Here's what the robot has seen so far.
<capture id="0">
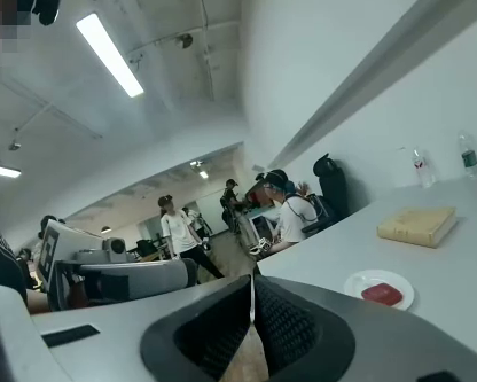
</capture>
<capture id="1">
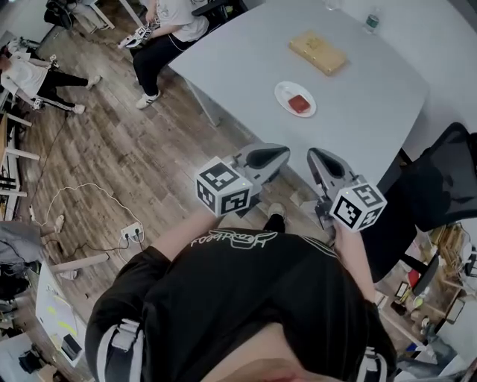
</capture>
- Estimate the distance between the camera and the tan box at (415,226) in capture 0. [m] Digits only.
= 0.3
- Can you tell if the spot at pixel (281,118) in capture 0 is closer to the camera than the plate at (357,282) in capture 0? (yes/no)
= No
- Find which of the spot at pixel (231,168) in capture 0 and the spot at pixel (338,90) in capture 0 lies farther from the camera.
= spot at pixel (231,168) in capture 0
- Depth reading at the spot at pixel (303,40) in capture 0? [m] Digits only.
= 0.9
